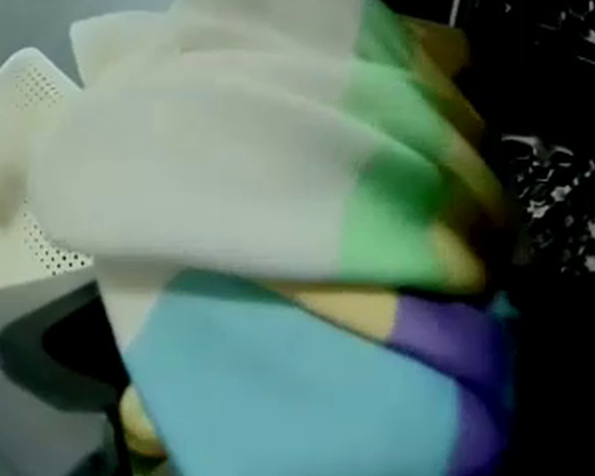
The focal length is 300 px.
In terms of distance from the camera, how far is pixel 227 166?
2.90 inches

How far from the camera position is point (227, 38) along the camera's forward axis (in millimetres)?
85

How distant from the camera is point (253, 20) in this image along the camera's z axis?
0.085 m

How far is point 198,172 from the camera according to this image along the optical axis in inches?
2.91

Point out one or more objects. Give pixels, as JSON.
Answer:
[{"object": "cloth", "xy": [293, 279]}]

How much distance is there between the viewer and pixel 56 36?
1.311ft
